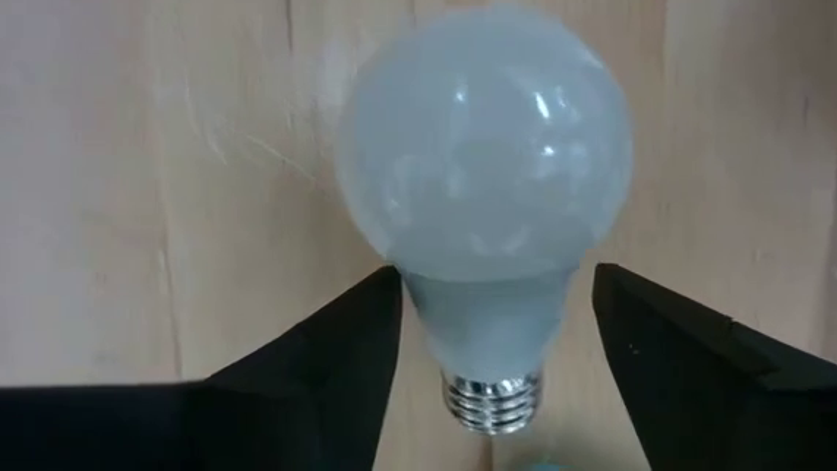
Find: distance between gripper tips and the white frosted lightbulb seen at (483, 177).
3.0cm

